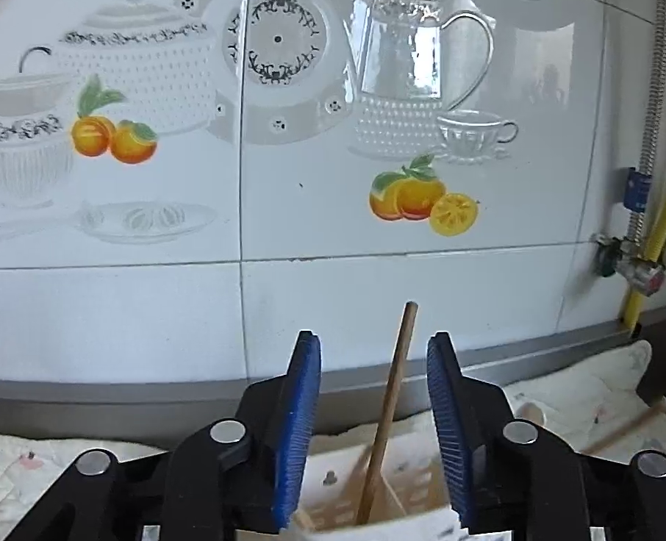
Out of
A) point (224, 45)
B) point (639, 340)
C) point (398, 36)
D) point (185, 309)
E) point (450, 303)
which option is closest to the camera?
point (224, 45)

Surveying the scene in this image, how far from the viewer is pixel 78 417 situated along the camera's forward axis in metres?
0.33

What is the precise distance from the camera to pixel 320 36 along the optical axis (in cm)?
29.0

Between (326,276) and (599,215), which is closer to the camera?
(326,276)

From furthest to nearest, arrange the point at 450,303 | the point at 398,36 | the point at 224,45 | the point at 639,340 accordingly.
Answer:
1. the point at 639,340
2. the point at 450,303
3. the point at 398,36
4. the point at 224,45

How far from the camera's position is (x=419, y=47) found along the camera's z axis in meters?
0.31

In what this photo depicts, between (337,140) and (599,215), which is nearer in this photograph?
(337,140)

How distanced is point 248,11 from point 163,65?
0.227 ft

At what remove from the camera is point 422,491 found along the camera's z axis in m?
0.31

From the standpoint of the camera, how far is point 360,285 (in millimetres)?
375

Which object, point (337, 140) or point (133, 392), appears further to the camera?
point (133, 392)

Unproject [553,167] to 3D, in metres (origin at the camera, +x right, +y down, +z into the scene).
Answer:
(0.206, -0.094, 0.379)

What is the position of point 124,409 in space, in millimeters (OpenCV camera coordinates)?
(-176, 118, 340)

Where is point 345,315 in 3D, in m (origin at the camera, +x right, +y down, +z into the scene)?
(0.011, 0.038, 0.384)

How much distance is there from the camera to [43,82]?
25.2 centimetres

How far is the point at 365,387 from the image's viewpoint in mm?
391

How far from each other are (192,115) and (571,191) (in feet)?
1.15

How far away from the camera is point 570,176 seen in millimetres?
387

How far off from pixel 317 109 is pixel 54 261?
23.4 centimetres

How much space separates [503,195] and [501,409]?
13.04 inches

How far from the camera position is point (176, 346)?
35.7 cm

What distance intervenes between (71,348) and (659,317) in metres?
0.67

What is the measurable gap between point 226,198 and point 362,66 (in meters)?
0.14
